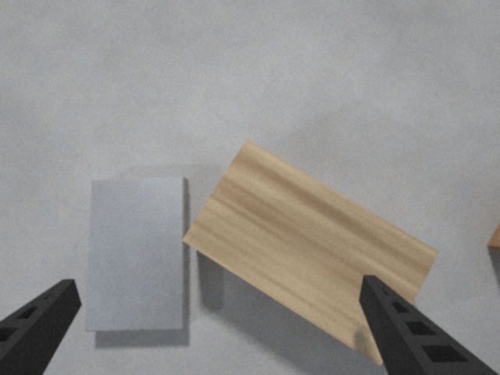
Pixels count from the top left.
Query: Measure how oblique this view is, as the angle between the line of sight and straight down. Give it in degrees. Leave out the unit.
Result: 8
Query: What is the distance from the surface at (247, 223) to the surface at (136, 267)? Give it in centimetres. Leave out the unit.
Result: 6.3
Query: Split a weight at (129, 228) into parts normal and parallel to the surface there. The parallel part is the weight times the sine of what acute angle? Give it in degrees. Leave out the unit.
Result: 0
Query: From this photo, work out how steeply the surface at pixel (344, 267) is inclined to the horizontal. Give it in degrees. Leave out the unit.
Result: 0
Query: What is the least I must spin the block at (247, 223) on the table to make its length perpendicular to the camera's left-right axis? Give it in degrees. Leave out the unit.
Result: 54
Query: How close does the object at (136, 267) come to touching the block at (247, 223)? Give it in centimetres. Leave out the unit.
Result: 0.4
